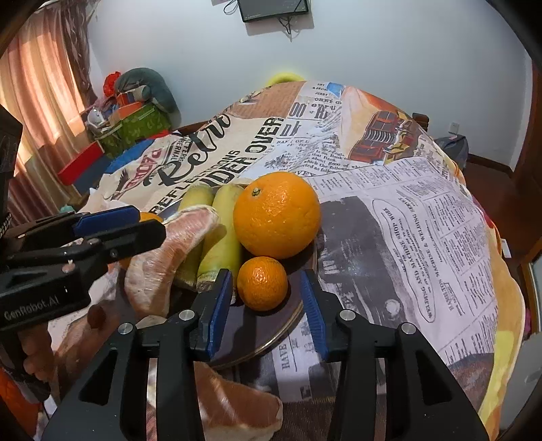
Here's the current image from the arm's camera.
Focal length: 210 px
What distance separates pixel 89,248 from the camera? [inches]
Approximately 2.9 inches.
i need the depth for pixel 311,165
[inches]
Depth: 10.2 inches.
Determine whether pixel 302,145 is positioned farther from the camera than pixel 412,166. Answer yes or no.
yes
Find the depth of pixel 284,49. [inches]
37.4 inches from the camera.
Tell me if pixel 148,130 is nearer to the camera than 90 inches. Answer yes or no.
yes
